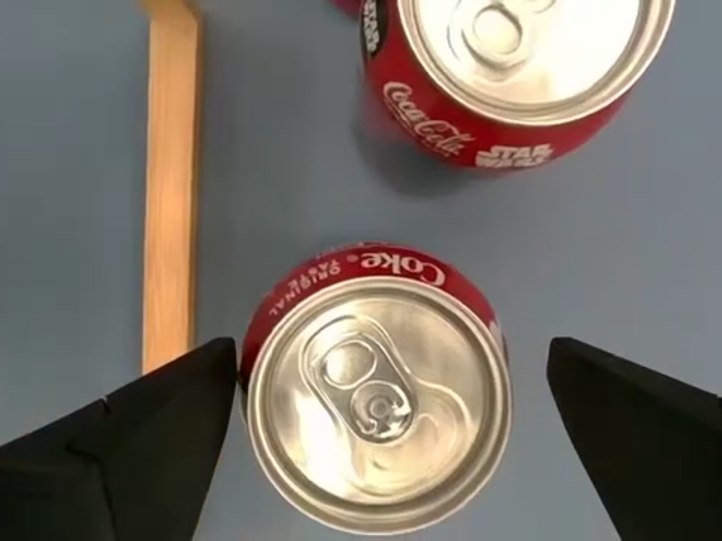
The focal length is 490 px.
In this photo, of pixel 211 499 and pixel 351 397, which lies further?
pixel 211 499

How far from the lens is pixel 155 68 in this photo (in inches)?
7.82

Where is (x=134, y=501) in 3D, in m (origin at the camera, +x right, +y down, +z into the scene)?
(-0.031, 0.032, 0.065)

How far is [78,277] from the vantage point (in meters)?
0.215

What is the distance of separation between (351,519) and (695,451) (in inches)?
2.37

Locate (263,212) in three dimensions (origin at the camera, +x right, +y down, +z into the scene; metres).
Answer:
(-0.043, -0.026, 0.216)

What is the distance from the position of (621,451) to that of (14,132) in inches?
10.14

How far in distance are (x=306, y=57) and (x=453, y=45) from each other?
131mm

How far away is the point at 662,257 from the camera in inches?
8.76

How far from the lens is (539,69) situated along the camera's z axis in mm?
97

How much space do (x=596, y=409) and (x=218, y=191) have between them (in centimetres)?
17.5

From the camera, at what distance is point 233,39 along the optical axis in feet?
0.686

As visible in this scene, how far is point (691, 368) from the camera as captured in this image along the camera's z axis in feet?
0.744

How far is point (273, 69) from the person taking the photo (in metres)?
0.210

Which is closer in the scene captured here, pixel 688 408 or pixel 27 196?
pixel 688 408

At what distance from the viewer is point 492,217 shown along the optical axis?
0.714 ft

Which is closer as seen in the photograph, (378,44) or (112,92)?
(378,44)

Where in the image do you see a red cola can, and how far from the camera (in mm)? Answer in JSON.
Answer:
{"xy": [375, 397], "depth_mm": 95}
